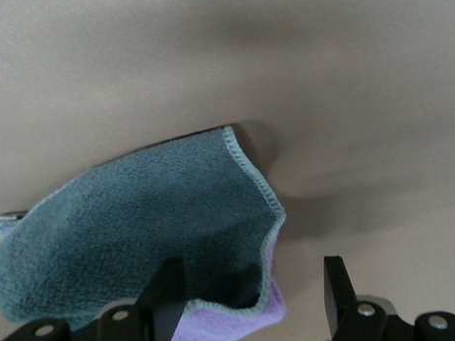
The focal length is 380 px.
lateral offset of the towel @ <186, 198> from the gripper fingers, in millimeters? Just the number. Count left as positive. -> 35
